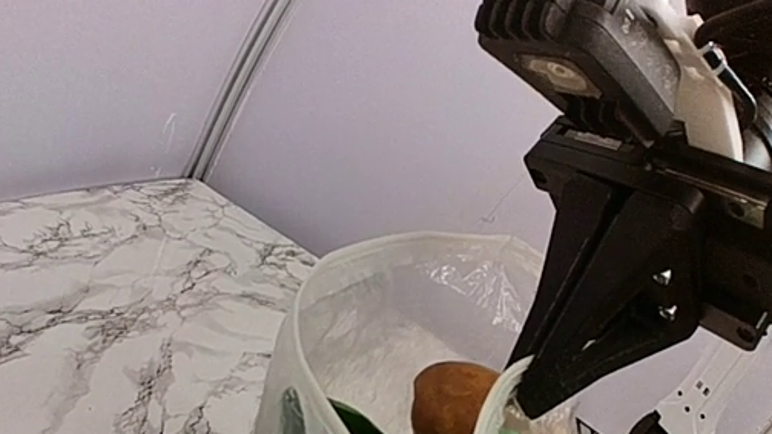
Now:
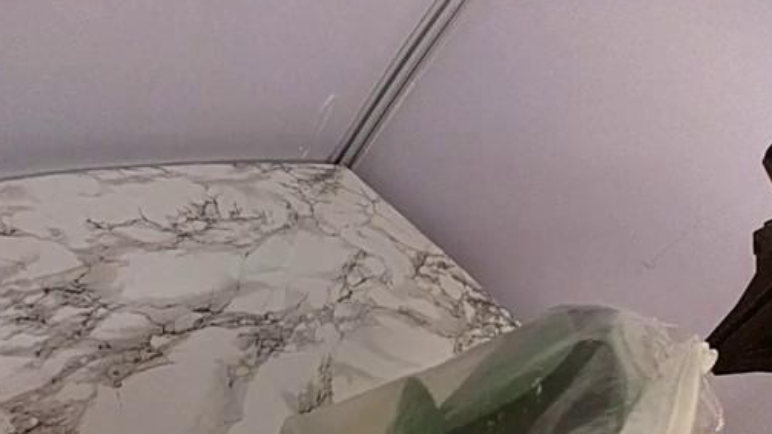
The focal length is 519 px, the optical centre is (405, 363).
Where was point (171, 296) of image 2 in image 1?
[27, 303]
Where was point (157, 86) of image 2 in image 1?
[7, 128]
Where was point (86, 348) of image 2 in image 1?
out of view
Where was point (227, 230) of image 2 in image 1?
[78, 245]
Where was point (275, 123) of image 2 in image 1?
[122, 148]
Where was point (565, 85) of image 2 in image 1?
[385, 67]
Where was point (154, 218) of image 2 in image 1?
[12, 243]
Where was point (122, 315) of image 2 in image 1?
out of view
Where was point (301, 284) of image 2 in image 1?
[146, 282]
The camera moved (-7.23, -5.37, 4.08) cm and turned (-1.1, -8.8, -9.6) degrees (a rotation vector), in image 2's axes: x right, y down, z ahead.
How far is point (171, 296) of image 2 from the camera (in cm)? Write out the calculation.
Match in image 1: (27, 303)
Lens distortion: too large to triangulate
Depth: about 34.6 cm
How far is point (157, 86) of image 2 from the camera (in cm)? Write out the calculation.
Match in image 1: (7, 128)
Lens distortion: too large to triangulate
Depth: about 40.5 cm
